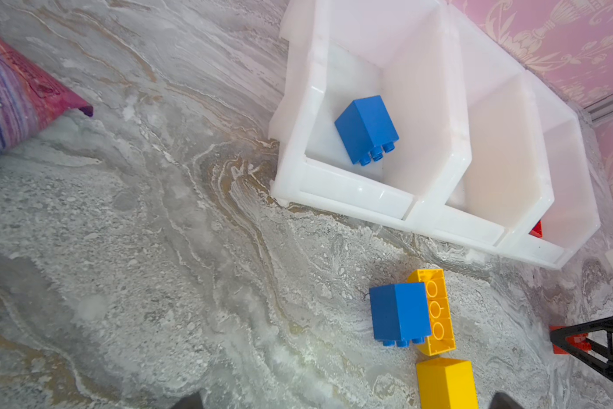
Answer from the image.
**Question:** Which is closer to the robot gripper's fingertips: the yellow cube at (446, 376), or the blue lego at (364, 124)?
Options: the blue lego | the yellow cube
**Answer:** the yellow cube

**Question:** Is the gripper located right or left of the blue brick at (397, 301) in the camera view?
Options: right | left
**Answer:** left

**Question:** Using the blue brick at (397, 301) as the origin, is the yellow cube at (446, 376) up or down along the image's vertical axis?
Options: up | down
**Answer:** down

